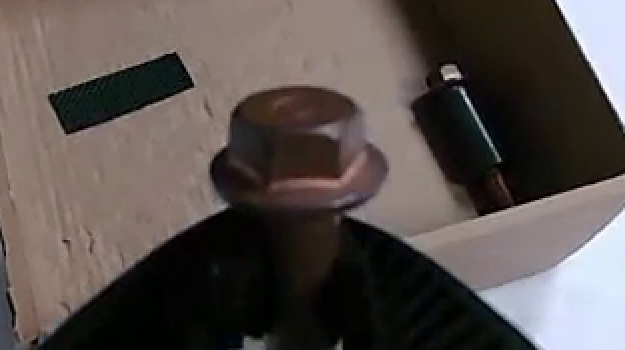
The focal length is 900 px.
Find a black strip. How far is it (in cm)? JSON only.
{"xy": [117, 95], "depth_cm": 33.7}
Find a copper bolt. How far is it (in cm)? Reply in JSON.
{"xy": [299, 165], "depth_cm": 10.2}
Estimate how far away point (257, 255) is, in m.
0.116
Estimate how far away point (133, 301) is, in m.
0.109
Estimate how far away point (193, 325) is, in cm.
10.6
